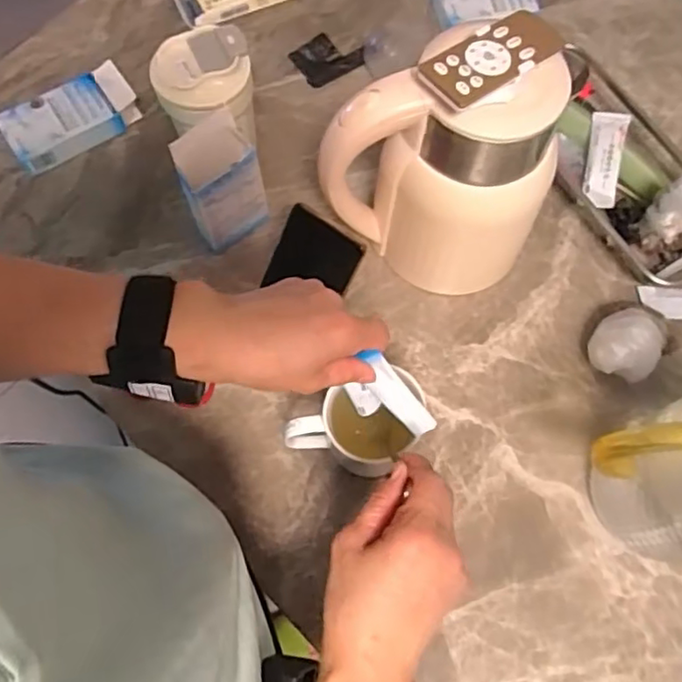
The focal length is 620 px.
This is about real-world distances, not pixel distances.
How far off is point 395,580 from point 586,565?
0.284 metres

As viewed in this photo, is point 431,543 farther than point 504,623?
No

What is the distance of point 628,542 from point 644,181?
0.356m

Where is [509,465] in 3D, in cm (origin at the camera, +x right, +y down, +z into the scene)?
(15.4, 11.4, 56.9)

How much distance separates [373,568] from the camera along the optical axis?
331mm

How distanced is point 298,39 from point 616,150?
0.394 metres

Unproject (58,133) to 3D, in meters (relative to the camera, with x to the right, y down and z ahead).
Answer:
(-0.300, -0.220, 0.660)

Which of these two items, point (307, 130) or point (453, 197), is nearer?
point (453, 197)

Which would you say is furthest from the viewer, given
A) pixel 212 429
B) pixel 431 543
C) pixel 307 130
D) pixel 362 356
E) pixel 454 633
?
pixel 307 130

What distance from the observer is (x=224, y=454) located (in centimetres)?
57.3

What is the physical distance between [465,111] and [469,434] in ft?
0.942

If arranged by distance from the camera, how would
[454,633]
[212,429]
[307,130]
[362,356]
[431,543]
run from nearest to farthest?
[431,543] < [362,356] < [454,633] < [212,429] < [307,130]

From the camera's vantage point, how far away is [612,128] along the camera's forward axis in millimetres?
632

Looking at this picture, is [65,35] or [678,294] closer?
[678,294]

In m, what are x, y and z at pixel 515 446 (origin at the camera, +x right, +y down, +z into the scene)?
(0.161, 0.098, 0.575)

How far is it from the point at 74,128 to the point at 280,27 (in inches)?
11.06

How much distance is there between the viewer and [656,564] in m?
0.535

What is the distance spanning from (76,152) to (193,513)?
47.8 cm

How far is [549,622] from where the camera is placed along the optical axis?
0.520m

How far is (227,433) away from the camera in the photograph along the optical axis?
0.579 meters

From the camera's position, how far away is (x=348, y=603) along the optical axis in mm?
330

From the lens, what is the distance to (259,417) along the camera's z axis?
0.585 metres

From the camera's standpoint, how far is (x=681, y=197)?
0.572m
